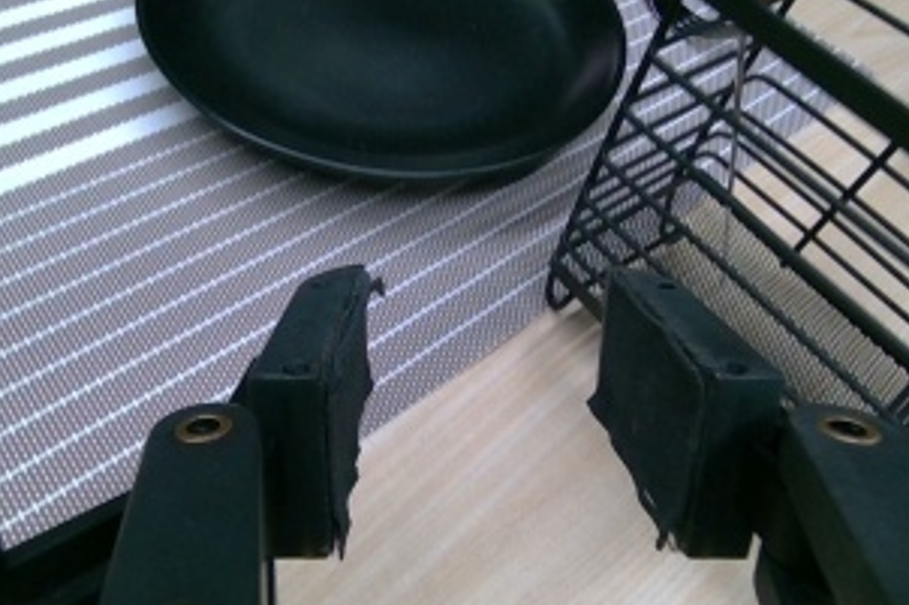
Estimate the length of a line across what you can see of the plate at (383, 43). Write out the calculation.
Physical span ≈ 19.5 cm
Edge pixels: (152, 54), (624, 54)
Span in pixels = 624 - 152 = 472 px
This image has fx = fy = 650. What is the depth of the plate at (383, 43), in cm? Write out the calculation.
Distance from the camera = focal length × physical span / span in pixels = 650 × 19.5 / 472 = 26.9 cm
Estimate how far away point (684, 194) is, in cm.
27.6
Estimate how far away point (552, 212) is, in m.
0.264
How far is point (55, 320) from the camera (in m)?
0.211
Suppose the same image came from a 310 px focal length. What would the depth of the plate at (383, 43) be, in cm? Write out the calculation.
Distance from the camera = focal length × physical span / span in pixels = 310 × 19.5 / 472 = 12.8 cm
